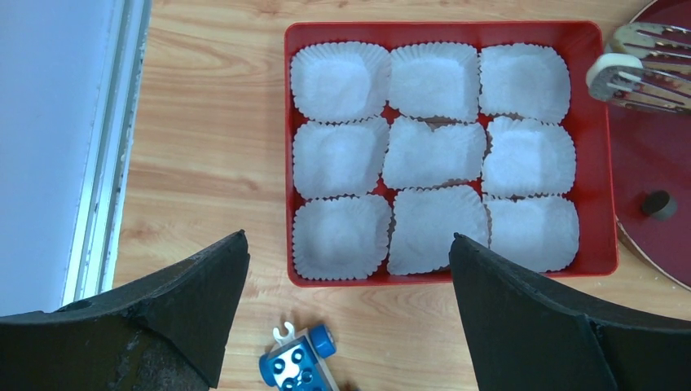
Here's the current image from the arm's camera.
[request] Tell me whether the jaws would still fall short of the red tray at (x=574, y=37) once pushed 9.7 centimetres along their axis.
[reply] Yes.
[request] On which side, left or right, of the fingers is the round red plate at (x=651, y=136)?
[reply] Right.
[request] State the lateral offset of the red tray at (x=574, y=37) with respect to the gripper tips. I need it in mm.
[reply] 186 millimetres to the right.
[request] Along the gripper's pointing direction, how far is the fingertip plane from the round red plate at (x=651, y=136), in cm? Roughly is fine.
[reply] 17 centimetres.
